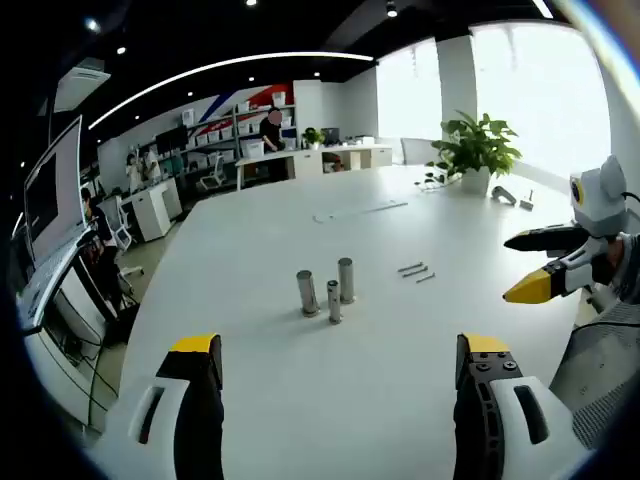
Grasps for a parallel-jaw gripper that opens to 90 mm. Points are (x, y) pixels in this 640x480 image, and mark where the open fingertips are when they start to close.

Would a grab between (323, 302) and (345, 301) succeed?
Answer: Yes

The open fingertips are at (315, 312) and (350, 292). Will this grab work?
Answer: Yes

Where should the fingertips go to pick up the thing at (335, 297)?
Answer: [[320, 304], [348, 301]]

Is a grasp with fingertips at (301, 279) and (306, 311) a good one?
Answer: Yes

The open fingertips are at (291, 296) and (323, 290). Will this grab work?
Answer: Yes

